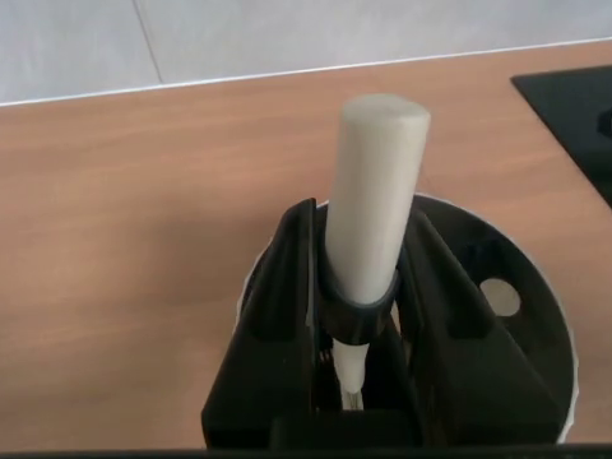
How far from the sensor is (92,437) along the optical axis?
0.983ft

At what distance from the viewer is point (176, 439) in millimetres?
299

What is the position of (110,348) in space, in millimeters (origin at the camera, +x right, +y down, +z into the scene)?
(-160, 98, 339)

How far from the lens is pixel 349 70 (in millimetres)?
580

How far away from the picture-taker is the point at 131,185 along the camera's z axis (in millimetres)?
446

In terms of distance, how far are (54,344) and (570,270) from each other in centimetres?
47.6

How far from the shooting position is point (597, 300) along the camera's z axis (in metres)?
0.373

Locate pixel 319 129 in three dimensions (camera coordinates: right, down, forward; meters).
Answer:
(0.017, -0.123, 0.505)

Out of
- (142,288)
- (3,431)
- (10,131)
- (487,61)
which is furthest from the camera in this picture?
(487,61)

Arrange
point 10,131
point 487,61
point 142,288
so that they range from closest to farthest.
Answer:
point 142,288 → point 10,131 → point 487,61

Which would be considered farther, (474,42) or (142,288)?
(474,42)

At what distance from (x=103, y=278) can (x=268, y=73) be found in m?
0.349

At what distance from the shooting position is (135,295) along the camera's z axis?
14.49 inches

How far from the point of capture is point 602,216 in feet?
1.424

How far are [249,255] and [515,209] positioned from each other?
28.9cm

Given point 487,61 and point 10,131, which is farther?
point 487,61

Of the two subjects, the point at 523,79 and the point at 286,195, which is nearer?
the point at 286,195

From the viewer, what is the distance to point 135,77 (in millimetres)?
539

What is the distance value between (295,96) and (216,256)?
26.3cm

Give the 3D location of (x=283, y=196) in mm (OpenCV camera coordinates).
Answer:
(-23, -35, 438)

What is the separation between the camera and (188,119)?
1.686 feet

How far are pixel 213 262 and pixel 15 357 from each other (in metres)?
0.174
